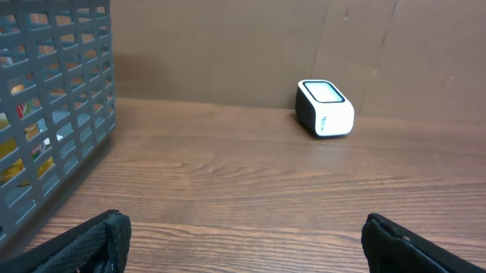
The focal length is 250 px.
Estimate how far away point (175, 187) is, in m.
0.35
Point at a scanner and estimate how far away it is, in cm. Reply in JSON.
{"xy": [323, 108], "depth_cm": 48.0}
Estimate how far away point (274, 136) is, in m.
0.50
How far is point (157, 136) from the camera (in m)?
0.47
